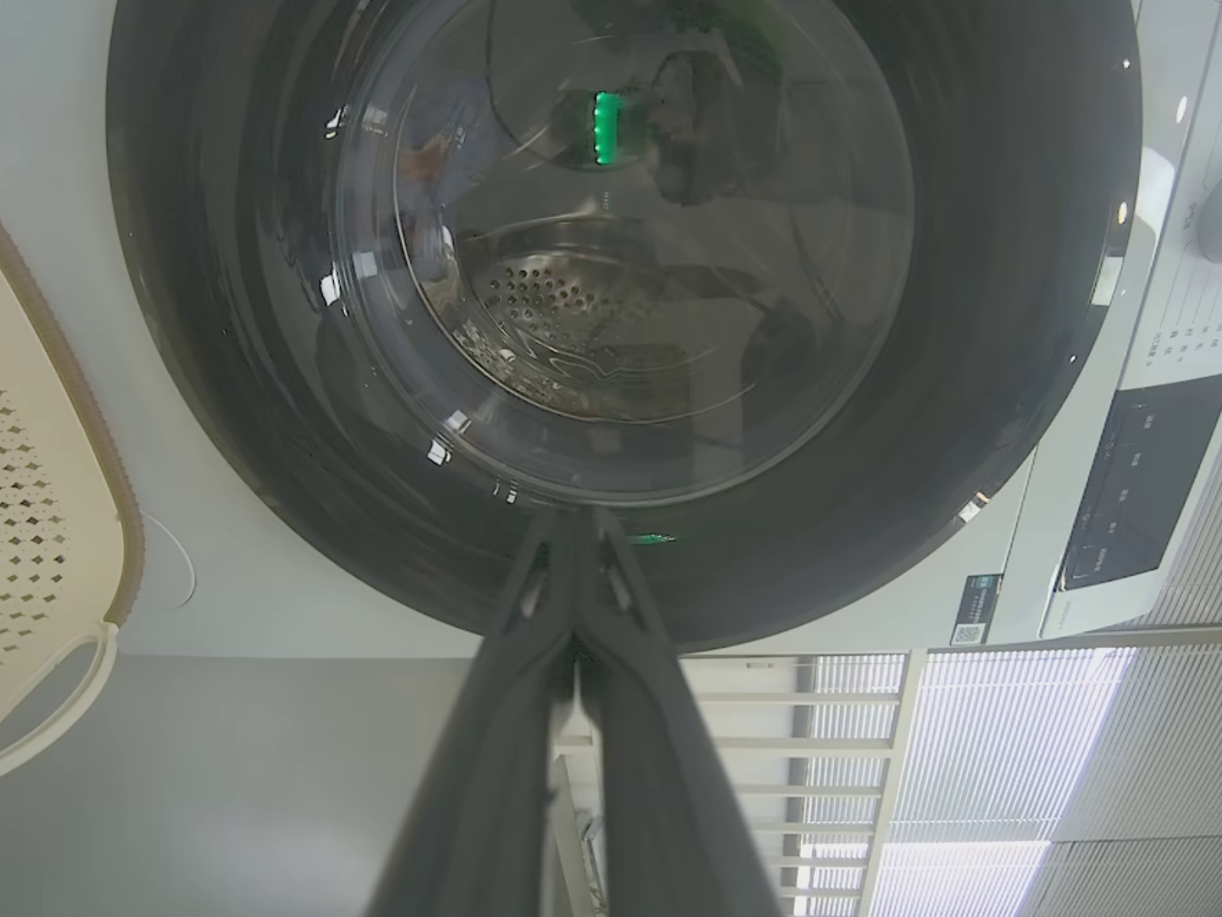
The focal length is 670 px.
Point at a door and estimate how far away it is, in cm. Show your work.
Location: (994, 336)
Edges: (137, 287), (1091, 287)
Span in the image = 1091 - 137 = 954 px
Real span: about 47.0 cm
Depth = focal length * real span / span in the image = 670 * 47.0 / 954 = 33.0 cm
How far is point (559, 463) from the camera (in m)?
0.419
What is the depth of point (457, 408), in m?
0.411
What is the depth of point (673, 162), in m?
0.346
